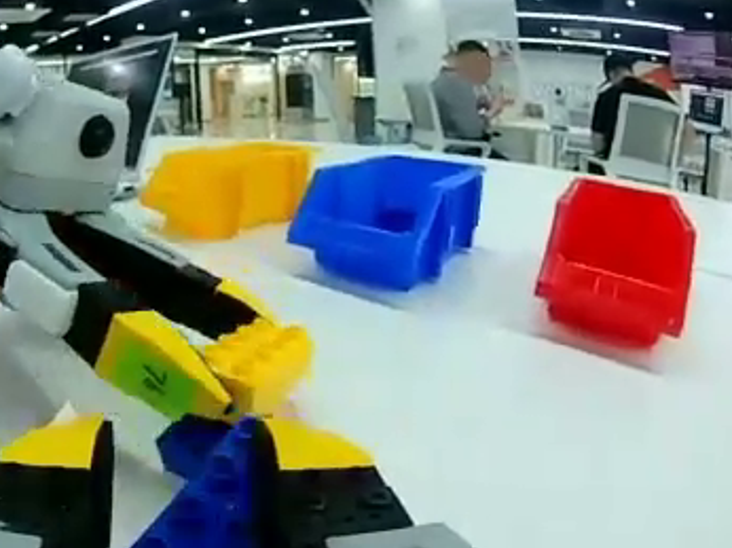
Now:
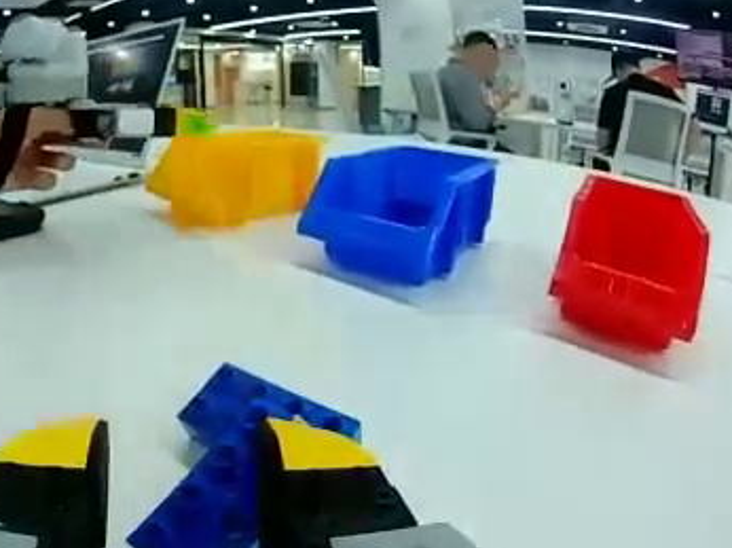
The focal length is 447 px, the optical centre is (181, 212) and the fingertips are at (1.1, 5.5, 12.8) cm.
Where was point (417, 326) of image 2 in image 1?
[406, 330]
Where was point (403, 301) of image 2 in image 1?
[391, 306]
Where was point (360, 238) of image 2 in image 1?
[348, 245]
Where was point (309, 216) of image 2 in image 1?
[298, 226]
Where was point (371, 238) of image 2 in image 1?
[358, 245]
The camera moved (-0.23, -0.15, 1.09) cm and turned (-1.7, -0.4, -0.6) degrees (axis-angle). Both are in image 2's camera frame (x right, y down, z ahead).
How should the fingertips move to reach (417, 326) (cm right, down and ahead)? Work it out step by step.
In image 1: (406, 330)
Lens distortion: too large to triangulate
Estimated depth ≈ 23.8 cm
Right of the camera ≈ 14.4 cm
Down from the camera ≈ 7.0 cm
From the fingertips = (right, down, depth) - fingertips = (14.4, 7.0, 23.8) - (1.1, 5.5, 12.8) = (13.3, 1.5, 11.0) cm
Would closing now pinch that exact spot? no
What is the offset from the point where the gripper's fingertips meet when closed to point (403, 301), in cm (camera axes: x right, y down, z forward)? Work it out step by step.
In image 1: (391, 306)
Lens distortion: too large to triangulate
Estimated depth ≈ 26.8 cm
Right of the camera ≈ 14.8 cm
Down from the camera ≈ 5.9 cm
From the fingertips = (right, down, depth) - fingertips = (14.8, 5.9, 26.8) - (1.1, 5.5, 12.8) = (13.7, 0.4, 14.0) cm
Would closing now pinch that exact spot? no
